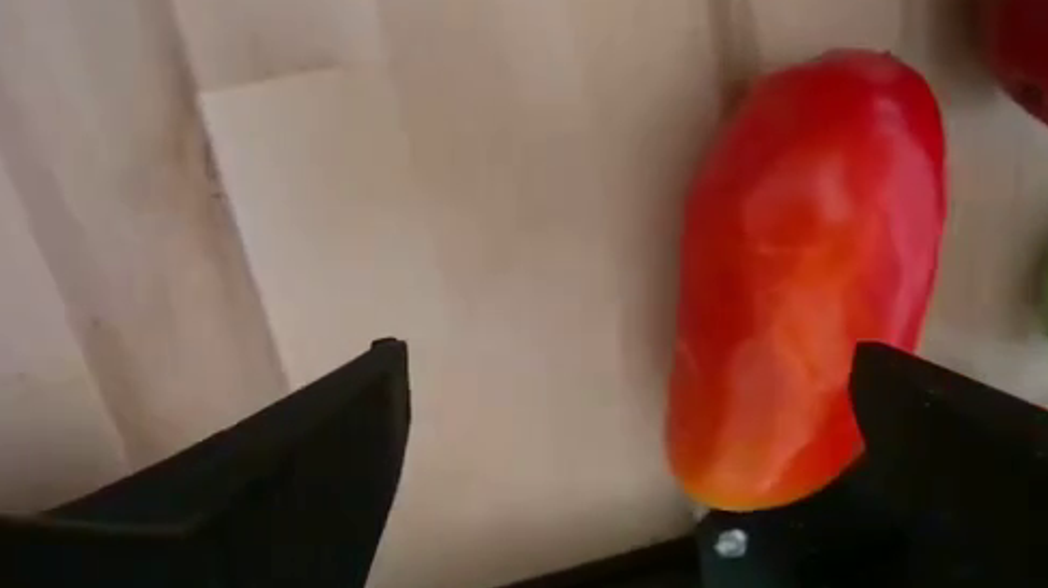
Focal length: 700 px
1. Work out how long the pepper is. Round it. Tell me briefly.
I'd guess 4 in.
2. camera to the pepper distance pls
Round it. Tell me briefly.
6 in from the camera.
3. 4.6 in: is the pepper wider than that?
No.
